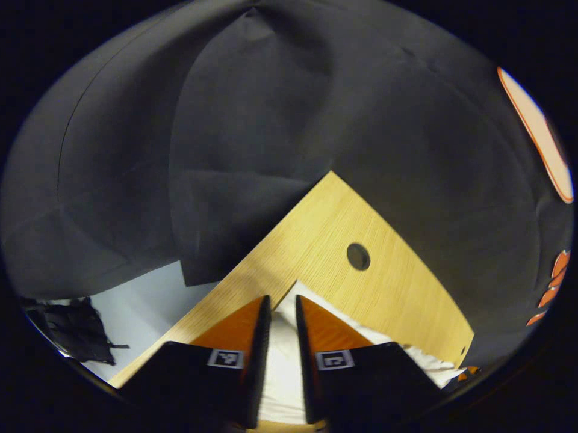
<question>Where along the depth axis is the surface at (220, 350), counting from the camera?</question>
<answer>roughly 2.3 inches</answer>
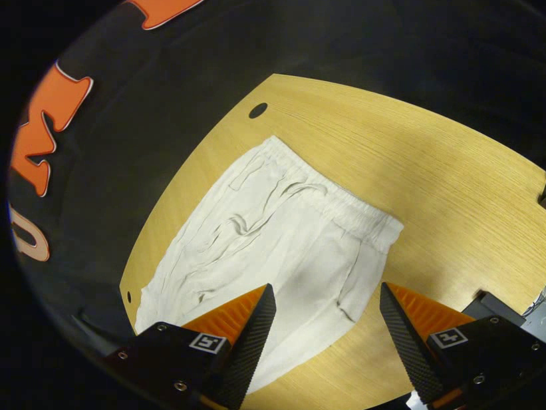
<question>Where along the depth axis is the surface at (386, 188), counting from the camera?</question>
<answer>roughly 8.7 inches</answer>
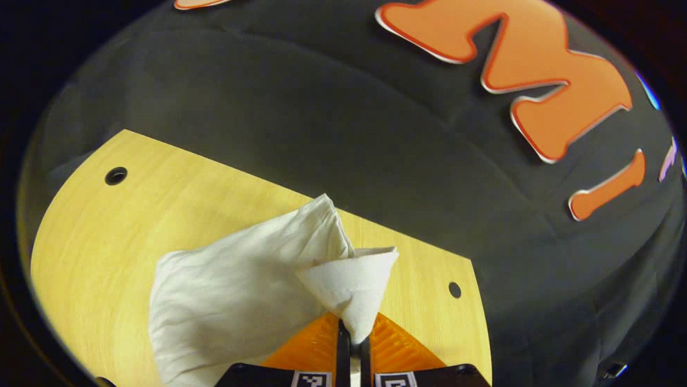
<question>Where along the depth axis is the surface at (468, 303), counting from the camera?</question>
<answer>roughly 19.7 inches</answer>
